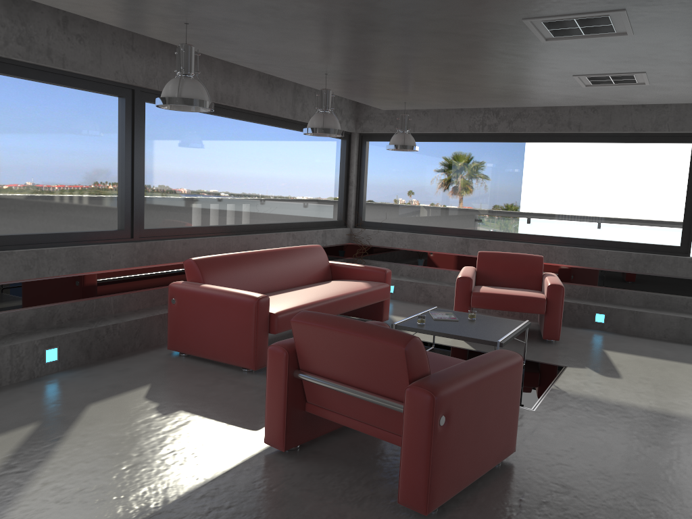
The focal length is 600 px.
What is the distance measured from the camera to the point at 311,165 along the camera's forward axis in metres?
8.62

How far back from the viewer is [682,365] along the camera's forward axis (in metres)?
5.98

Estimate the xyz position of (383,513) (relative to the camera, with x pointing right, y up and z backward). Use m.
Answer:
(0.19, -1.26, -2.97)

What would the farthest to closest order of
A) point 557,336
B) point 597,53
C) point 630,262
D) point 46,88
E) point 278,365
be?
point 630,262, point 557,336, point 46,88, point 597,53, point 278,365

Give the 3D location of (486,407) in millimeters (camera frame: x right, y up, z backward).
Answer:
(756, -796, -3231)

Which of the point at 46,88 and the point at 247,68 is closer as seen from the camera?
the point at 46,88

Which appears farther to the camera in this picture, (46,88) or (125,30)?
(125,30)

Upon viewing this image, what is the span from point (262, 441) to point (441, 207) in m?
5.88

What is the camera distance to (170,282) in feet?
20.6

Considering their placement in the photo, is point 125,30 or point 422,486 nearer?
point 422,486

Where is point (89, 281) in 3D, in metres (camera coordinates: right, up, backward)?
(-2.31, -0.20, -5.41)

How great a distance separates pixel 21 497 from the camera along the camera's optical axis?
2962 mm

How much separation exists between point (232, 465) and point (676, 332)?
5.80m

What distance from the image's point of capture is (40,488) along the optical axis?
10.0 ft

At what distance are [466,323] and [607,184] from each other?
11.9ft

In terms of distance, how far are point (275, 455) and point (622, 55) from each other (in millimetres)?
3654

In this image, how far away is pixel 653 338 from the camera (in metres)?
7.11

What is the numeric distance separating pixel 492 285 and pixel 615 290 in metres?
1.66

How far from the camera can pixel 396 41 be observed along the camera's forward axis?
4.24m

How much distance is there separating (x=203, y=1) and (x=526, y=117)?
18.4 ft

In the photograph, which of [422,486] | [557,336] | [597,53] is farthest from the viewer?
[557,336]

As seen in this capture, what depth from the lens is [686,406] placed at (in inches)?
188

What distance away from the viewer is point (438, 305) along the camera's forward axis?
8.48 m
